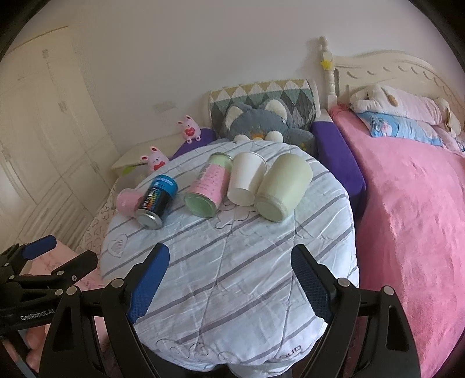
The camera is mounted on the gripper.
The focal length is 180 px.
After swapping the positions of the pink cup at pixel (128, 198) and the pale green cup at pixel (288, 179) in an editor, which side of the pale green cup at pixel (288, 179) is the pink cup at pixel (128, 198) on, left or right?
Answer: right
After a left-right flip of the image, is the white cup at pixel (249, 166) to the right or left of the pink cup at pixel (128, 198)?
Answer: left
